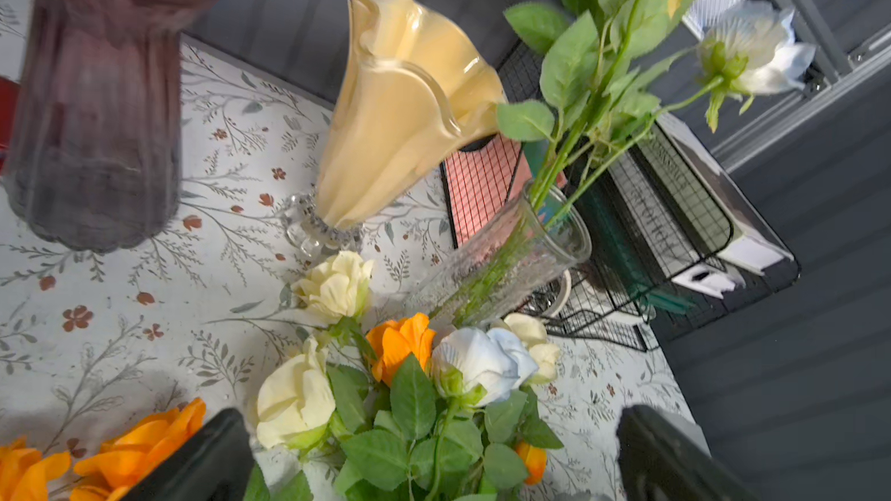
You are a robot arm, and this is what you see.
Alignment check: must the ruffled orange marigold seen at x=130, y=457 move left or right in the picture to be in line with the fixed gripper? Right
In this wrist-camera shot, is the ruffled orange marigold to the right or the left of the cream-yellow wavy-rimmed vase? Left
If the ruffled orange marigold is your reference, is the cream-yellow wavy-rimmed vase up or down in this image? Up
